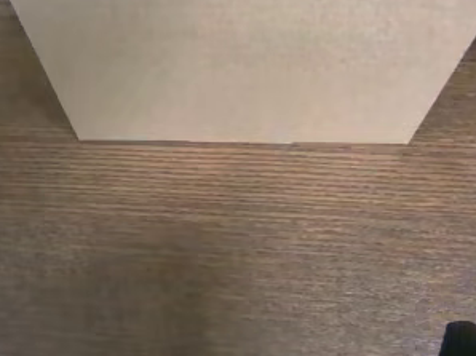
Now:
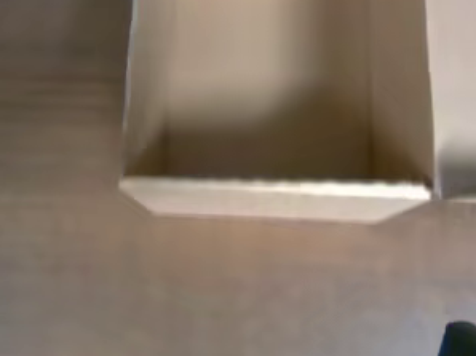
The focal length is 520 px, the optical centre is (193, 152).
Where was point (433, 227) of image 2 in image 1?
out of view
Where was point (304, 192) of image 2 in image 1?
out of view
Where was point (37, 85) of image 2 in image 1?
out of view
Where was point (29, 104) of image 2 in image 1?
out of view
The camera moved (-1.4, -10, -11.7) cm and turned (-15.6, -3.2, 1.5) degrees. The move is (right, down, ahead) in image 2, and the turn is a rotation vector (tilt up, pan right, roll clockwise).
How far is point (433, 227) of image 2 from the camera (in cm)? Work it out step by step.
Match in image 1: out of view, so can't triangulate
Depth by eye ≈ 30.4 cm
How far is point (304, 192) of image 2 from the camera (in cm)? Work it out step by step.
Match in image 1: out of view, so can't triangulate
Depth by eye ≈ 22.1 cm
